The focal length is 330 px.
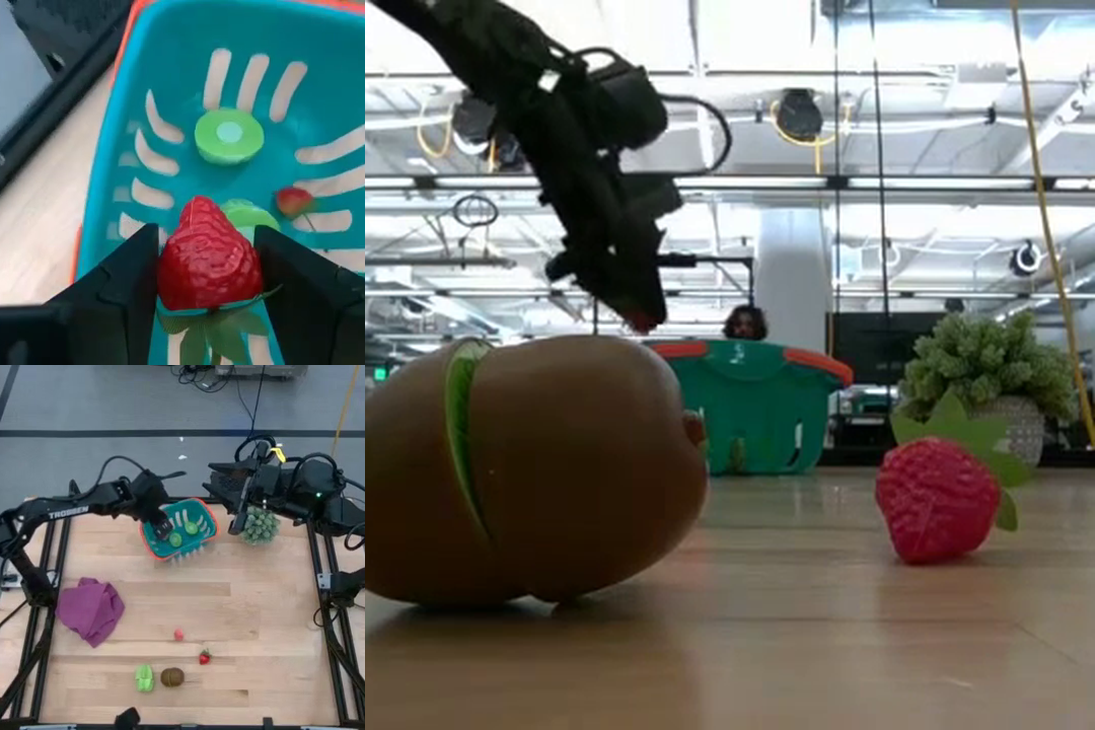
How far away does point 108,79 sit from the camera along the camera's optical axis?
10.23 inches

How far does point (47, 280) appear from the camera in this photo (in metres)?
0.23

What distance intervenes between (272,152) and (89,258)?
170mm

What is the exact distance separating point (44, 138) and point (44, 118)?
0.054 ft

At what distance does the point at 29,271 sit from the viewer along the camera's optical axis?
226 millimetres

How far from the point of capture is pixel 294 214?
0.771 ft

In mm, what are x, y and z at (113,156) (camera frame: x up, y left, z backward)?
(12, 31, -148)

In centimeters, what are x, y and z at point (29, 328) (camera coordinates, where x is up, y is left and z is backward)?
(-1.6, 1.6, -3.4)

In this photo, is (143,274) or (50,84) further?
(50,84)

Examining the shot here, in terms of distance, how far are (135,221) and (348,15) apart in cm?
17.2

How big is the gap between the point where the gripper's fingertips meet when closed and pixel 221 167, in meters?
0.14

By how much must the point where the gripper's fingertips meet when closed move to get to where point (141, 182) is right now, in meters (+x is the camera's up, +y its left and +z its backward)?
(0.020, 0.038, -0.113)

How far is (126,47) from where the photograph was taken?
16.2 cm

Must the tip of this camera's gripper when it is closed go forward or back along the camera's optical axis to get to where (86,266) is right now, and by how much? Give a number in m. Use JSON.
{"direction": "forward", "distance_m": 0.025}

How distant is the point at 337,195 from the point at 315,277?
6.93 inches

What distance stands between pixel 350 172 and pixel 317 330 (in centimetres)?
17.7

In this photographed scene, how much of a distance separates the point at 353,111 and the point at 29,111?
222 millimetres

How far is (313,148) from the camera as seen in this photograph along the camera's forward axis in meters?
0.25

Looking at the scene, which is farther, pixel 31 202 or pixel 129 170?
pixel 31 202

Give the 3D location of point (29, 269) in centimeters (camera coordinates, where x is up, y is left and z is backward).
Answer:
(-6.0, 10.6, -22.7)

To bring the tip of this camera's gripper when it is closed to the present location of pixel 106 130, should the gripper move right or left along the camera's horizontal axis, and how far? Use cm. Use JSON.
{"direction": "left", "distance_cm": 4.3}

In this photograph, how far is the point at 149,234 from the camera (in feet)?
0.32

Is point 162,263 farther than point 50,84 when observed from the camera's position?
No

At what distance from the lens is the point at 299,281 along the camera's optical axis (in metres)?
0.07

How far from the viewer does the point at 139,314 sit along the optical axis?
0.230 feet

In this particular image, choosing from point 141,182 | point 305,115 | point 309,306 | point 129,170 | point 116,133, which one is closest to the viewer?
point 309,306

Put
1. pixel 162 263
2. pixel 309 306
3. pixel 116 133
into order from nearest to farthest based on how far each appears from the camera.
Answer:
pixel 309 306 → pixel 162 263 → pixel 116 133
